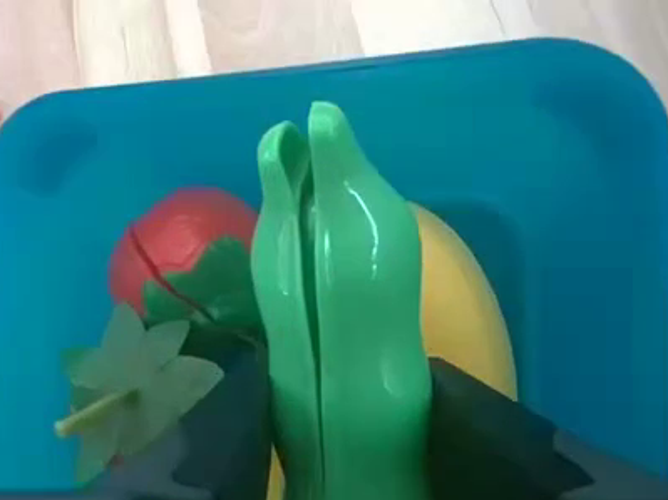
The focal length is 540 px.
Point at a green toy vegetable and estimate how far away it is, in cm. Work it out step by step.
Location: (141, 383)
Endpoints: (70, 435), (188, 325)
Size in pixels = √((188 - 70)² + (435 - 325)²) = 161 px
Real size ≈ 3.6 cm
Distance = focal length × real size / size in pixels = 540 × 3.6 / 161 = 12.1 cm
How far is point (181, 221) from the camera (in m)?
0.129
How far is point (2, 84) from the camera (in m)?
0.197
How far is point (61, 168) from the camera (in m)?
0.122
